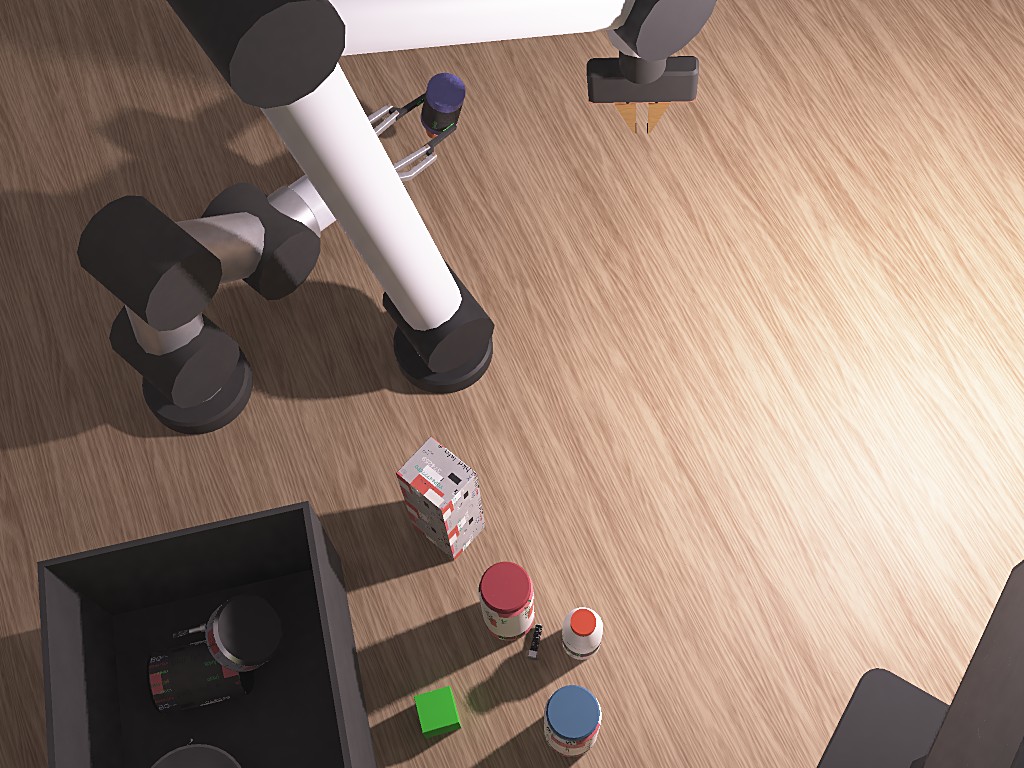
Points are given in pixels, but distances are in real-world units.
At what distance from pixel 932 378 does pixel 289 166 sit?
98.0cm

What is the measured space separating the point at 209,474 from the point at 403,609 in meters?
0.324

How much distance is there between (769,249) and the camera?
5.429ft

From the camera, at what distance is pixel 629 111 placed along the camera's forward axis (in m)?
1.387

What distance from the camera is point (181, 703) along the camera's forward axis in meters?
1.349

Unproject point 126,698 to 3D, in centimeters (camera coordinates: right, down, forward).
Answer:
(-47.1, 38.4, 140.5)

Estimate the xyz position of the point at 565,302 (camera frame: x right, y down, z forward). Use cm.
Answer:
(7.6, -11.5, 162.7)

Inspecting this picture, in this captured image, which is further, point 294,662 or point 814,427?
point 814,427

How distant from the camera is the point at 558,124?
1761mm

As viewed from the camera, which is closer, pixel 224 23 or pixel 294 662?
pixel 224 23

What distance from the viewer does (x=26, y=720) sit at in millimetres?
1400

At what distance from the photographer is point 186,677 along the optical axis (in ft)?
4.400

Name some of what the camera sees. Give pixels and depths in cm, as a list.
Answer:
- bottle (442, 103): 157.7 cm

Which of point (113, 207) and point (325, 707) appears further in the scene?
point (325, 707)

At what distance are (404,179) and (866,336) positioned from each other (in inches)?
26.61

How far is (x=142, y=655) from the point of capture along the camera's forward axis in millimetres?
1427

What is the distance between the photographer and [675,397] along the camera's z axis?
155.9 cm

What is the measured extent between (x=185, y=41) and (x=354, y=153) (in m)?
0.930
